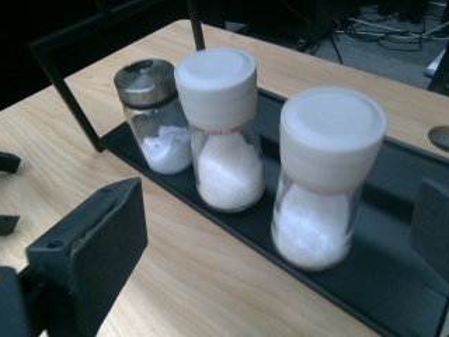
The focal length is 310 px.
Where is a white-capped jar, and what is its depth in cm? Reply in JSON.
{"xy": [223, 129], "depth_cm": 20.7}
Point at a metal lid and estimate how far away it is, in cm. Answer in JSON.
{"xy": [145, 83], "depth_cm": 24.5}
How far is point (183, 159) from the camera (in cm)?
30.4
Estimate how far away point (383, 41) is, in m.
1.938
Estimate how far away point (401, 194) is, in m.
0.284
